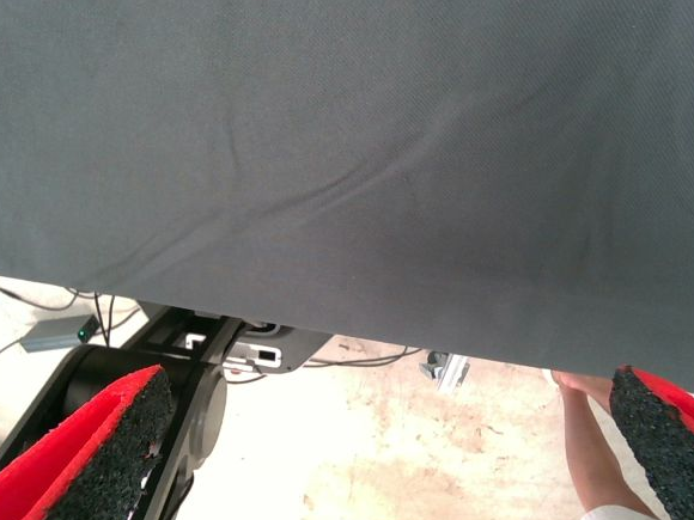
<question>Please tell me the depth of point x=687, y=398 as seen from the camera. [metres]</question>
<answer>0.078 m.</answer>
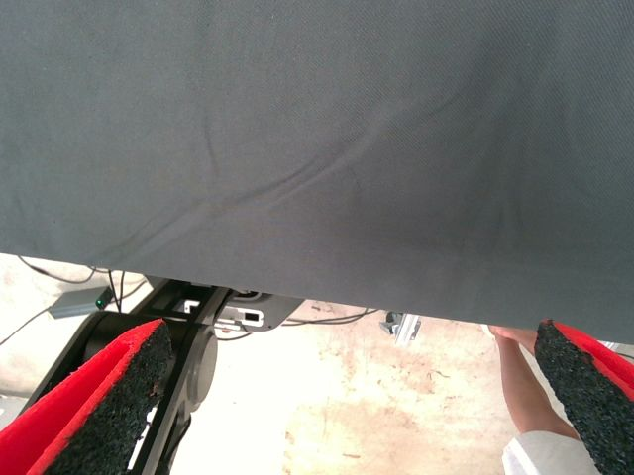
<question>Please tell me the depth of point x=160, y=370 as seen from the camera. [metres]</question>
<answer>0.090 m.</answer>
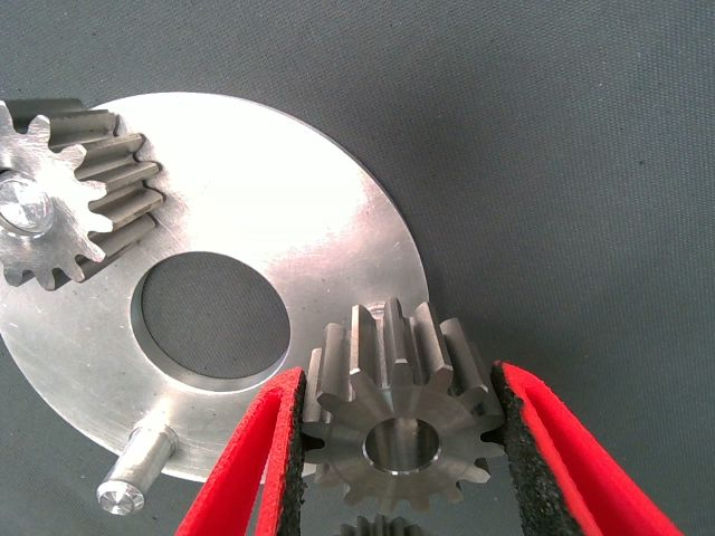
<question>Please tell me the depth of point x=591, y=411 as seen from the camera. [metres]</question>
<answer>0.151 m.</answer>
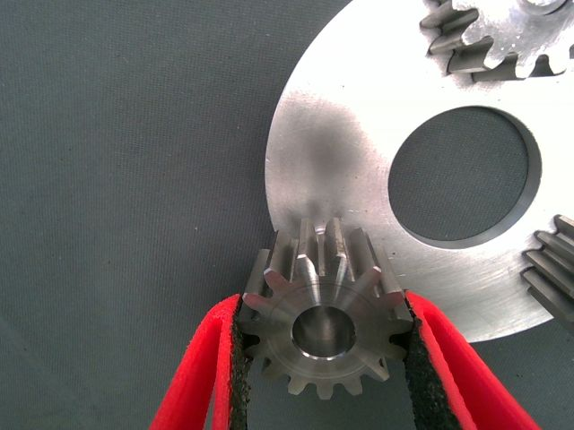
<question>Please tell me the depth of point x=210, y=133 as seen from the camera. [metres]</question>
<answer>0.124 m.</answer>
